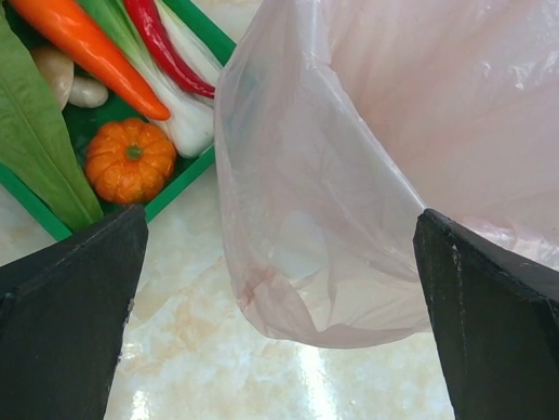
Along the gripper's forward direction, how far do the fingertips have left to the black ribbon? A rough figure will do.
no black ribbon visible
